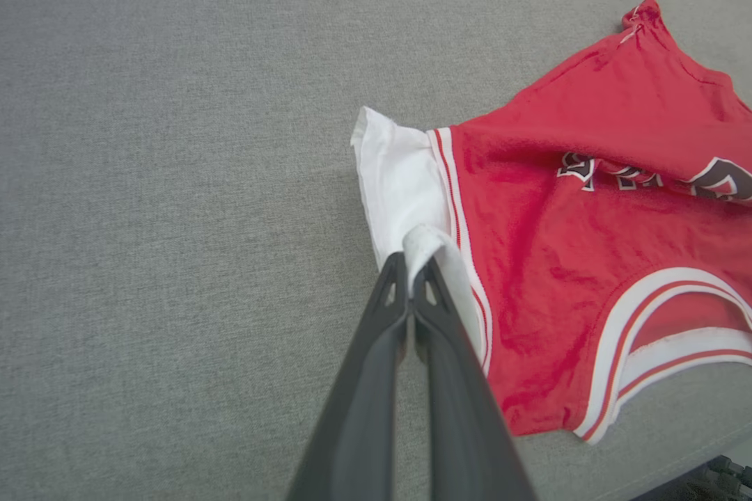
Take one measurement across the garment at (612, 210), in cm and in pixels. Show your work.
Actual span ≈ 22.9 cm
Endpoints: (557, 67), (675, 372)
Span in pixels = √((675 − 557)² + (372 − 67)²) = 327 px
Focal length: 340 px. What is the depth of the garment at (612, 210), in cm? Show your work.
Distance = focal length × actual span ÷ span in pixels = 340 × 22.9 ÷ 327 = 23.8 cm
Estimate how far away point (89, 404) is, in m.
0.148
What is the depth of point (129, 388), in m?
0.152
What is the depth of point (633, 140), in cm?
20.3
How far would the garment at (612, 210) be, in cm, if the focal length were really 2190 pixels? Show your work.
Distance = focal length × actual span ÷ span in pixels = 2190 × 22.9 ÷ 327 = 153.4 cm
